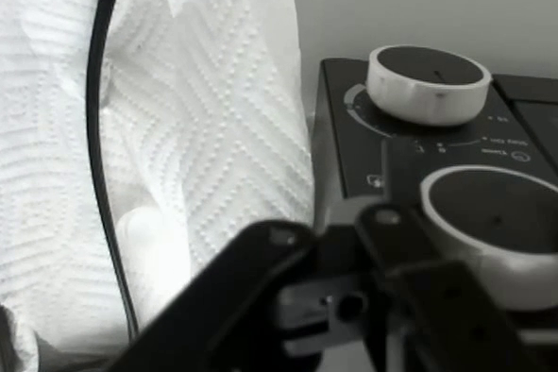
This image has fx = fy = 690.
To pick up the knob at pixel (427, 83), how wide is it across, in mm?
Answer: About 40 millimeters.
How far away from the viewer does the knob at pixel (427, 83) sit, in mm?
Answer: Around 221 millimeters.
